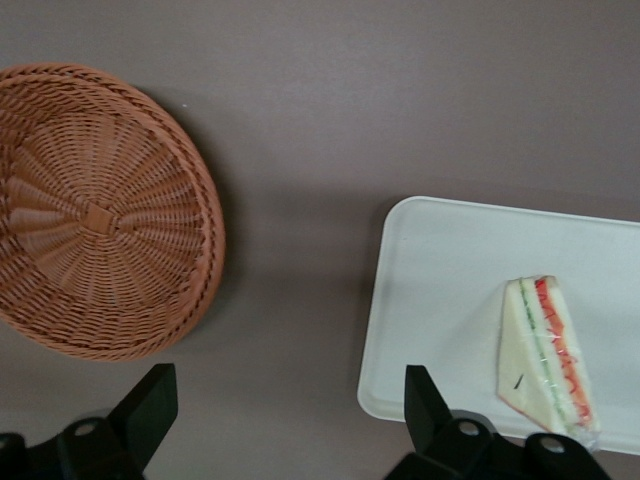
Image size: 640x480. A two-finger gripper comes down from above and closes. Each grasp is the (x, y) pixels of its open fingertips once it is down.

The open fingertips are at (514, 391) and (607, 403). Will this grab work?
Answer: Yes

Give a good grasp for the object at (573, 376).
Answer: [[522, 434], [600, 414]]

